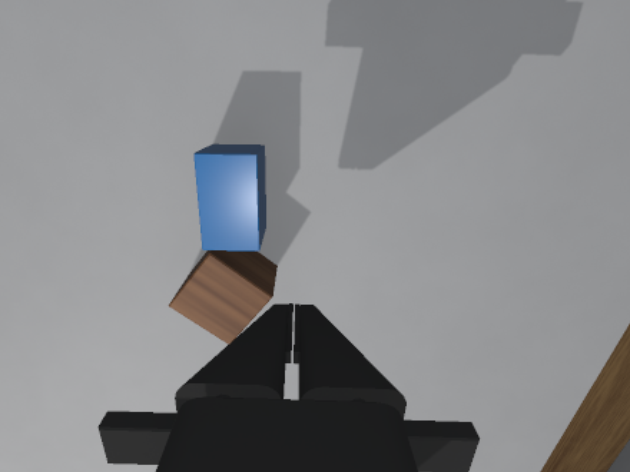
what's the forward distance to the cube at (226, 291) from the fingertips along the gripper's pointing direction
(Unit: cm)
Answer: 2.0cm
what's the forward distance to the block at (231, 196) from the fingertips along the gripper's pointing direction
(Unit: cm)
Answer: 2.3cm
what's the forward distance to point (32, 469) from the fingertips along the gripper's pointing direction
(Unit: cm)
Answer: 5.2cm
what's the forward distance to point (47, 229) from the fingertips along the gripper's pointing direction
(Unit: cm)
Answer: 5.9cm
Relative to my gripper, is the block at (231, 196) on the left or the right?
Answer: left
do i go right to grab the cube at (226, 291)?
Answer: no
